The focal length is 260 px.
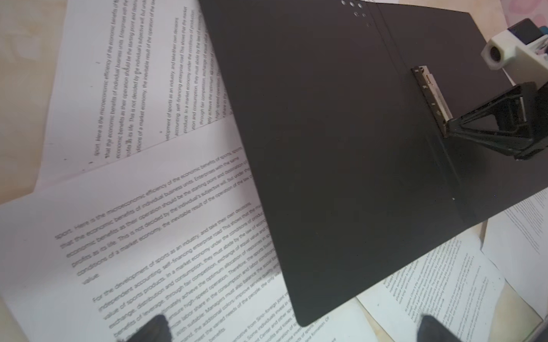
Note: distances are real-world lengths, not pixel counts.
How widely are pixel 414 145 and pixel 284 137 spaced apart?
18.1 cm

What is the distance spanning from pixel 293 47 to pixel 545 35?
0.953 ft

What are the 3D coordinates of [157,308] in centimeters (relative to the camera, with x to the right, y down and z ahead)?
(-8.3, 9.3, 18.9)

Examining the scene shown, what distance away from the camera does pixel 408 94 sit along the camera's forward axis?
33.9cm

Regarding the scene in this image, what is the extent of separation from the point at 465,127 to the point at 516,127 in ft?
0.155

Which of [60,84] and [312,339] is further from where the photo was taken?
[312,339]

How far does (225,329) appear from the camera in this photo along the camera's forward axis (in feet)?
0.666

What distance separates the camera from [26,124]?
0.183 m

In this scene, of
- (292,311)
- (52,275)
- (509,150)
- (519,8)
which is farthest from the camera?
(519,8)

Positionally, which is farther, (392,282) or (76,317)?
(392,282)

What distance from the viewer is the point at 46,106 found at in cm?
19.0

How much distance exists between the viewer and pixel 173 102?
0.225m

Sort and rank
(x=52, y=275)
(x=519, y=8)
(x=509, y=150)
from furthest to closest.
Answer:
(x=519, y=8) > (x=509, y=150) > (x=52, y=275)

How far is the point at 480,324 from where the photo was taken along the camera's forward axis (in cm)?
32.7

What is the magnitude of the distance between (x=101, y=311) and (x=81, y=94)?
142 millimetres

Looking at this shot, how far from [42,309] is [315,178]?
8.34 inches

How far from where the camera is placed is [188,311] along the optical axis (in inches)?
7.71

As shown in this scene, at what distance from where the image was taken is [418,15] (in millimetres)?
403

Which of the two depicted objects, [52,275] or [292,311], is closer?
[52,275]

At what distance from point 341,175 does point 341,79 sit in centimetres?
11.0

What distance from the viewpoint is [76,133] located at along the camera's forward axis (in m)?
0.193

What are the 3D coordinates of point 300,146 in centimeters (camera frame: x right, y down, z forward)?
(2.6, -2.2, 25.1)

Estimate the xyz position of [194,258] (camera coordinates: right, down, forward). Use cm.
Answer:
(-6.1, 6.4, 20.5)
